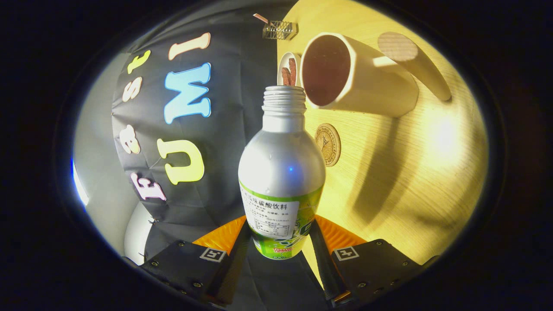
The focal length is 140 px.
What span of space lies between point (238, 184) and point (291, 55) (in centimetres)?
75.6

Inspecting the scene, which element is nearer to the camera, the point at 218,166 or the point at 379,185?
the point at 379,185

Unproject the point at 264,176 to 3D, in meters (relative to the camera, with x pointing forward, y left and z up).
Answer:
(0.078, 0.009, -0.010)

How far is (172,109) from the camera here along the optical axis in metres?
0.552

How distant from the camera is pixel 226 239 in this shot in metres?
0.092

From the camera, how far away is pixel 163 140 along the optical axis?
607 millimetres

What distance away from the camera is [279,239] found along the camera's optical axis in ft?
0.337

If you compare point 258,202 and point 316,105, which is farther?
point 316,105

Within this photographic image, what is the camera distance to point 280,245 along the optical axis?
0.108 meters

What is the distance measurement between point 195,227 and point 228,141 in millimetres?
829

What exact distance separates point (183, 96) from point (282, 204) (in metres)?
0.806

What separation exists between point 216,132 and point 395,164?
2.364 ft

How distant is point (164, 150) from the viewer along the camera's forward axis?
0.628 m

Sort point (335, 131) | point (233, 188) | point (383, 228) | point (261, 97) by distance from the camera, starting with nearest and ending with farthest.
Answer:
point (383, 228) → point (335, 131) → point (261, 97) → point (233, 188)

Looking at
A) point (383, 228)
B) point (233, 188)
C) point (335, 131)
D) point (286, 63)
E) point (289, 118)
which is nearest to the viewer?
point (289, 118)

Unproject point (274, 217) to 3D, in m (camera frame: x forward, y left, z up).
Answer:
(0.089, 0.004, -0.044)

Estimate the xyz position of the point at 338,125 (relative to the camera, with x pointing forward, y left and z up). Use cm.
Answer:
(24.9, -11.1, 7.9)

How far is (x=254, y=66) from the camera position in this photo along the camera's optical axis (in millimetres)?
550

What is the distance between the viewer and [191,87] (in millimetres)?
529

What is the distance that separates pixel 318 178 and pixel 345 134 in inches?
7.50

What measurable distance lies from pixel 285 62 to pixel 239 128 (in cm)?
42.6

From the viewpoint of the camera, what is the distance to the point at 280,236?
0.329 feet

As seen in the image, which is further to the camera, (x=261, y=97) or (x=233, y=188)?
(x=233, y=188)
